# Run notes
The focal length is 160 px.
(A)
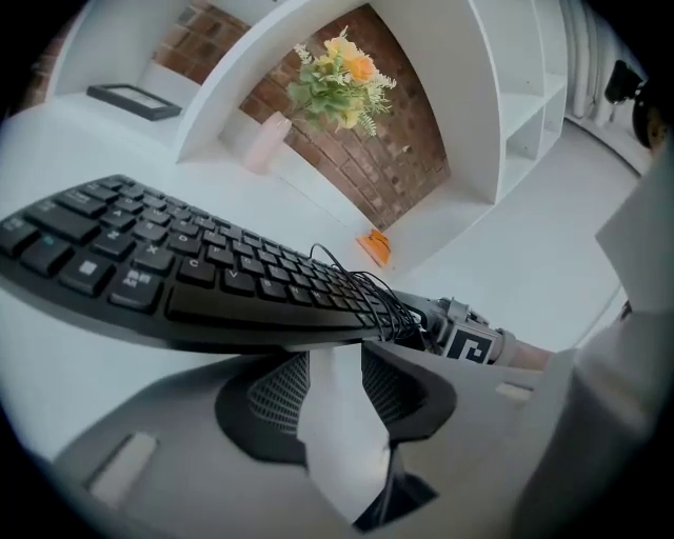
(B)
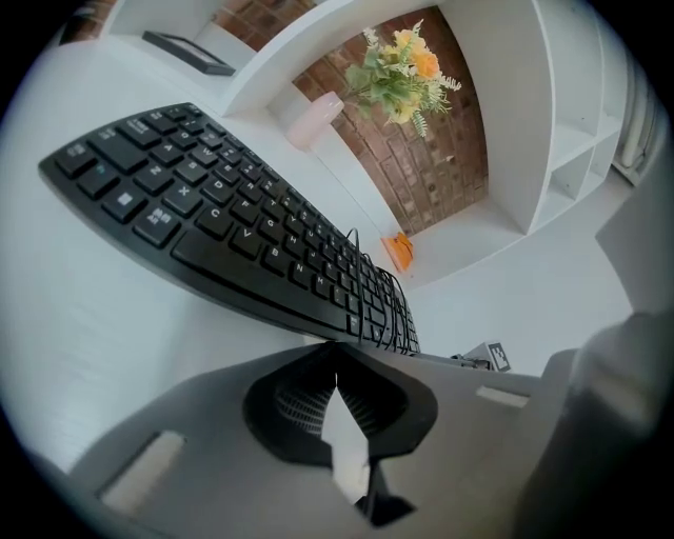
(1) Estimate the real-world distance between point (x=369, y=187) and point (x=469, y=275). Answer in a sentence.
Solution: The actual distance between point (x=369, y=187) and point (x=469, y=275) is close to 47 cm.
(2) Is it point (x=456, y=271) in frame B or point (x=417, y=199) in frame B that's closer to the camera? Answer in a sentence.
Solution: Point (x=456, y=271) in frame B and point (x=417, y=199) in frame B differ in depth, and the closer of them is point (x=456, y=271) in frame B.
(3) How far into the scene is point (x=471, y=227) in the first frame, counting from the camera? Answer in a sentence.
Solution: Judging by eye, point (x=471, y=227) in the first frame is 48 cm from the camera.
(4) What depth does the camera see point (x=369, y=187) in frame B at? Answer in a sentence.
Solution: The scene depth at point (x=369, y=187) in frame B is 47 cm.
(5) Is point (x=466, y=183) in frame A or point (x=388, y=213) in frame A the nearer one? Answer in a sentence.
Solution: Of point (x=466, y=183) in frame A and point (x=388, y=213) in frame A, the one in front from the camera's view is point (x=466, y=183) in frame A.
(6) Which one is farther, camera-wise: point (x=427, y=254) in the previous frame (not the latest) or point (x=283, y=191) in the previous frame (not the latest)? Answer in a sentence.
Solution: Of point (x=427, y=254) in the previous frame (not the latest) and point (x=283, y=191) in the previous frame (not the latest), the more remote from the camera is point (x=427, y=254) in the previous frame (not the latest).
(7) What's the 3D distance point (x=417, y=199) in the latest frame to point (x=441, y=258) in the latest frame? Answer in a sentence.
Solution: The vector from point (x=417, y=199) in the latest frame to point (x=441, y=258) in the latest frame has a length of 27 cm.
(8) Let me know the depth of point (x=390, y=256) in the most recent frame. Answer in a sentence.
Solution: Point (x=390, y=256) in the most recent frame appears at a camera distance of 57 cm.
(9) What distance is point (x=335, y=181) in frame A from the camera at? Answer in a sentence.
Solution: The range from the camera to point (x=335, y=181) in frame A is 54 cm.
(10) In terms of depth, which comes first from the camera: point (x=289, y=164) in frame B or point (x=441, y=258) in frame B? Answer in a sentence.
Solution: Comparing how far point (x=289, y=164) in frame B and point (x=441, y=258) in frame B are from the camera, the nearer is point (x=289, y=164) in frame B.
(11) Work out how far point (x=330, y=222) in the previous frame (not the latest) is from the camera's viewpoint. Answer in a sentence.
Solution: The distance between the lens and point (x=330, y=222) in the previous frame (not the latest) is 47 cm.
